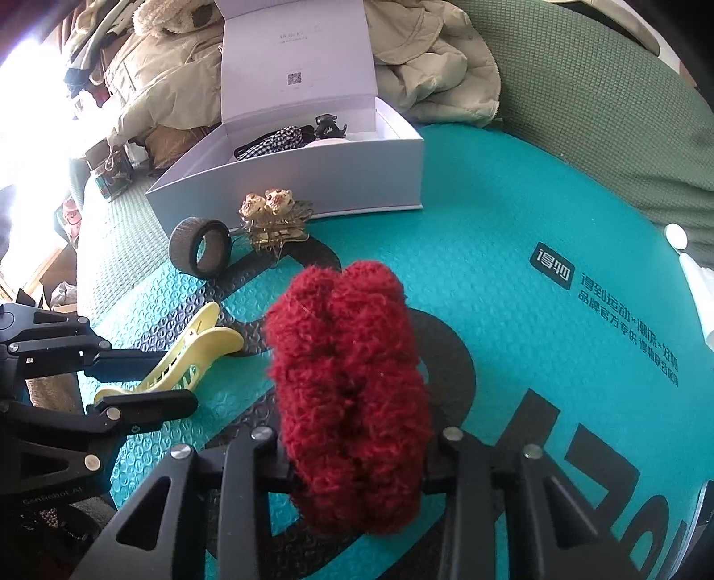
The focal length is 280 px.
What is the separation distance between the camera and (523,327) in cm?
14.2

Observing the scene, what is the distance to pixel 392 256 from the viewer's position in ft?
0.59

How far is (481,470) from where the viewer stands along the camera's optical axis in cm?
6.0

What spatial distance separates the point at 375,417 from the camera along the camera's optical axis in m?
0.07

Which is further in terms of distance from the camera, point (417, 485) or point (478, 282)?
point (478, 282)

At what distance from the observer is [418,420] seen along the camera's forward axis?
0.07 meters

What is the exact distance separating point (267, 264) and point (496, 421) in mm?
171

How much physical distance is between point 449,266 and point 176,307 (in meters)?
0.19

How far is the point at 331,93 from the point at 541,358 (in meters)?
0.39

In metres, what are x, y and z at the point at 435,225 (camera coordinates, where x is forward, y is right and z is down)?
(0.197, 0.062, -0.064)

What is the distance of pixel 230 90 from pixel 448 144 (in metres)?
0.32

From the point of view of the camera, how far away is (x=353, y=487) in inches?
2.45

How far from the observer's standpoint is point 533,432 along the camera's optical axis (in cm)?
10.6

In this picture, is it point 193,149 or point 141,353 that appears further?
point 193,149

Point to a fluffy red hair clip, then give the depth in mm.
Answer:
(353, 392), 71 mm

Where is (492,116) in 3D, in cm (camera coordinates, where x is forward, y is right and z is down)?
(32.3, 22.6, -31.3)

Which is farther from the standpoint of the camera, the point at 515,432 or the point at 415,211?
the point at 415,211

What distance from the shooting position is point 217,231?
0.529 feet
